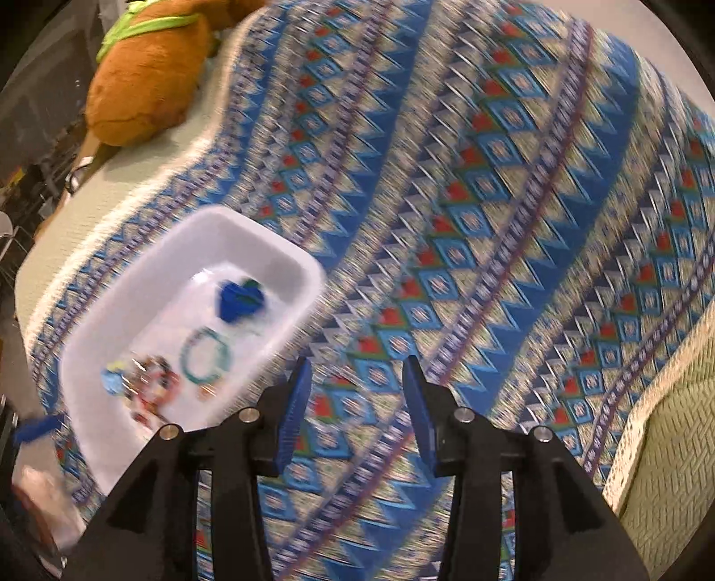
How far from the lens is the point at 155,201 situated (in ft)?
1.059

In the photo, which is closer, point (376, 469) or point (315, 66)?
point (376, 469)

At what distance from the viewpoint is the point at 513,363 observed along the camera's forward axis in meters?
0.232

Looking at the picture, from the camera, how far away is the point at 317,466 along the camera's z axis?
0.194 meters

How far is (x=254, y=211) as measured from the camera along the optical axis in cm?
34.2

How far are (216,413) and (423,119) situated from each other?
29.9cm

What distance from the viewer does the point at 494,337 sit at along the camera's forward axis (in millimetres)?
245

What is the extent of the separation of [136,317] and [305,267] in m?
0.230

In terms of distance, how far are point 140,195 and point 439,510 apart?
21.75 inches

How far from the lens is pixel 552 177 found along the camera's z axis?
0.567 ft

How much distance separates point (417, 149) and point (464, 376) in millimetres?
220

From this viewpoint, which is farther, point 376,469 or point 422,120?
point 422,120

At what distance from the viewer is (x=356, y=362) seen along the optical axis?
0.245 meters

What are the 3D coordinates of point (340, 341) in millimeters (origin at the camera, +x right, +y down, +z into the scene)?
(-14, 42, 258)

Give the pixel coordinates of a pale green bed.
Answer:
(661, 447)

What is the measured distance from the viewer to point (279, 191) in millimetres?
329

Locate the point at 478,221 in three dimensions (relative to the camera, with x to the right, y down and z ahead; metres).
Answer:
(0.116, -0.071, 0.232)

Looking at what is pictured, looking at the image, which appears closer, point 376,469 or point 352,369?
point 376,469
